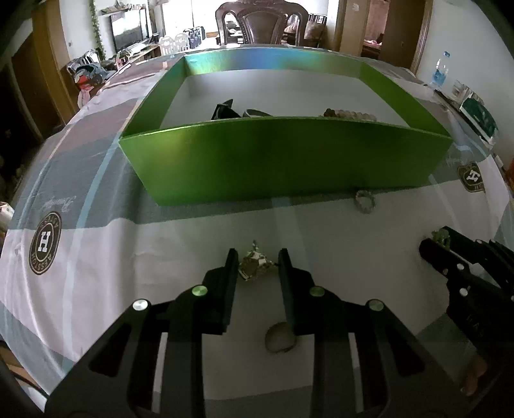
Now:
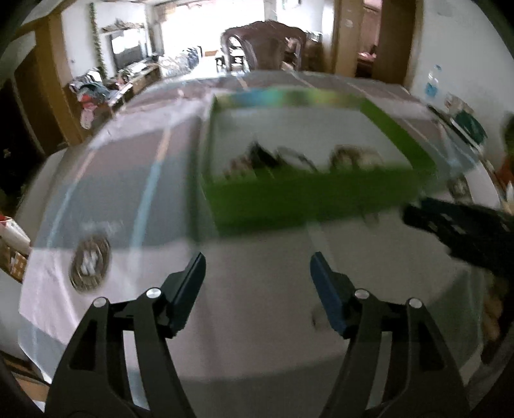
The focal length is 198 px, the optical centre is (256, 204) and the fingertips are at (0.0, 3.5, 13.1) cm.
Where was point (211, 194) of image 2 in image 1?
[136, 151]
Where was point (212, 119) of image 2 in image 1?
[171, 77]
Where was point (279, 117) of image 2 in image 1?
[259, 79]
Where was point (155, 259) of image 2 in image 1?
[93, 238]
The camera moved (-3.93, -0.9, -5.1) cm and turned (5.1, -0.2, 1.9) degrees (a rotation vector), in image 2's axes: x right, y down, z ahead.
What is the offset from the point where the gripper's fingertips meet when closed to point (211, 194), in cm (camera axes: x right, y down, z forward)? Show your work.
In image 1: (136, 151)
Lens distortion: too large to triangulate
Depth ~ 15.4 cm
Right of the camera = (x - centre x) * depth / focal length = (211 - 256) * 15.4 / 198 = -3.5 cm
Down from the camera = (y - centre y) * depth / focal length = (194 - 204) * 15.4 / 198 = -0.8 cm
From the fingertips = (right, down, depth) - fingertips = (-3.5, -0.8, 15.4) - (0.0, 3.5, 13.1) = (-3.5, -4.3, 2.3) cm
Between the fingers? no
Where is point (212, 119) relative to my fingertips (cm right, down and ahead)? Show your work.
In image 1: (171, 77)
Lens distortion: too large to triangulate
Depth ~ 24.2 cm
Right of the camera ~ -5.9 cm
Down from the camera ~ -11.2 cm
From the fingertips = (right, down, depth) - fingertips = (-5.9, -11.2, 24.2) - (0.0, 3.5, 13.1) = (-5.9, -14.7, 11.1) cm
Between the fingers? no
